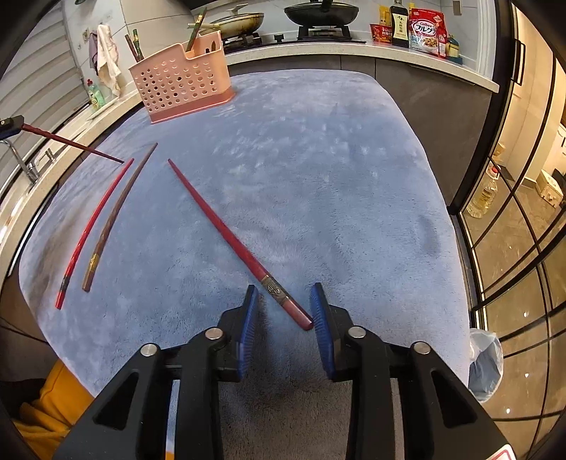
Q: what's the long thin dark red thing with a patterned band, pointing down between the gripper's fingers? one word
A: chopstick
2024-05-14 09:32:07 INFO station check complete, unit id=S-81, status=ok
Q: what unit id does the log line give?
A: the unit id in the log is S-81.
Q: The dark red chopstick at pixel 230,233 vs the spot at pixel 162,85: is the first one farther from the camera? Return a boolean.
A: False
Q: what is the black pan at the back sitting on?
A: the black pan is on the stove.
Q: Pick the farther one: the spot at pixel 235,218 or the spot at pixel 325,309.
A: spot at pixel 235,218
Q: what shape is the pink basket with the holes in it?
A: it's a rectangular box shape.
